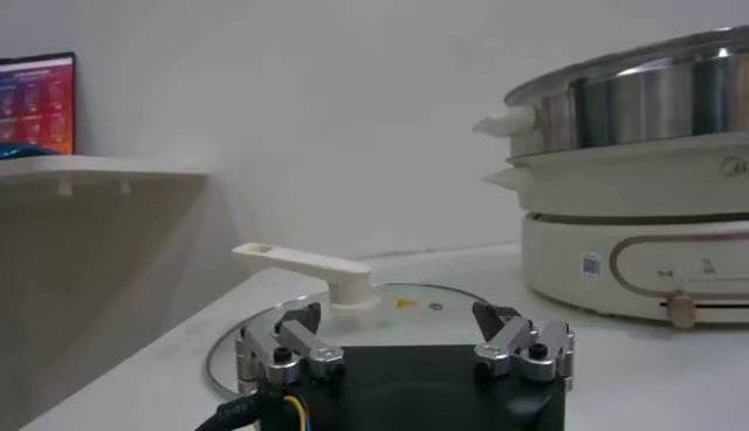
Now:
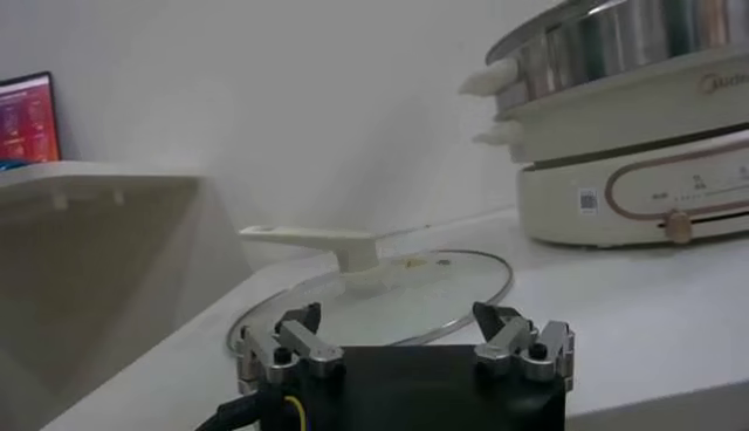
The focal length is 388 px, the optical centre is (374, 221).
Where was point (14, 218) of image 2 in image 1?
[19, 199]
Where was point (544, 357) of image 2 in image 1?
on the gripper
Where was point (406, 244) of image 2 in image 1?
[405, 270]
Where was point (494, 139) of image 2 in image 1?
[503, 183]
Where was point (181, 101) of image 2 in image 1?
[199, 97]
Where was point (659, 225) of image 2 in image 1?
[661, 303]
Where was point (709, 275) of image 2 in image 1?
[708, 371]
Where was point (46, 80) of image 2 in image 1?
[69, 60]
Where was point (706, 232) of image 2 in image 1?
[711, 318]
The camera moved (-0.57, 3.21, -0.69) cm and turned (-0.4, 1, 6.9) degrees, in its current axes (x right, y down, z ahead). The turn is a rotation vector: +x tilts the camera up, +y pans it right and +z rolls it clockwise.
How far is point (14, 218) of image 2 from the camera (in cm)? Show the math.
Match in image 1: (19, 199)
Lens distortion: small
Without the rotation = (19, 199) rotated by (0.4, -1, -6.9) degrees = (6, 240)
Shift in y = 240 − 218 = 22 px
Pixels from centre = 240 − 221 = 19 px
Depth = (focal length × move down − pixels from centre × move ahead) ÷ shift = (388 × 3.21 − 19 × (-0.69)) ÷ 22 = (1245.48 − (-13.11)) ÷ 22 = 1258.59 ÷ 22 = 57.2 cm
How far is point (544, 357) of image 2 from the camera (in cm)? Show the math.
Match in image 1: it moves with the camera, so can't triangulate
Depth by eye ≈ 14.7 cm
